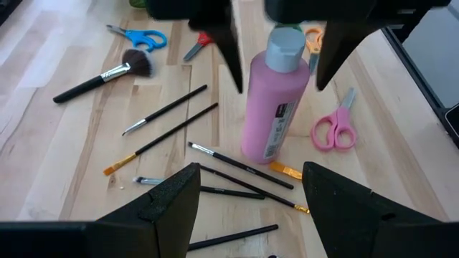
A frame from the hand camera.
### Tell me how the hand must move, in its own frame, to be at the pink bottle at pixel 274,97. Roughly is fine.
24 mm right, then 17 mm up, then 91 mm forward

